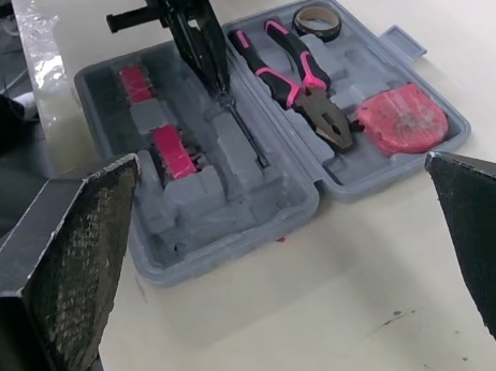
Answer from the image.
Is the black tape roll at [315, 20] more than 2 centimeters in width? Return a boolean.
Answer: True
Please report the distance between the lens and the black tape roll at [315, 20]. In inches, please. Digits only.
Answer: 14.8
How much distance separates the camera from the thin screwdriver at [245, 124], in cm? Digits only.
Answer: 30.4
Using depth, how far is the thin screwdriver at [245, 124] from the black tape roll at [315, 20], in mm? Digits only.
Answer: 137
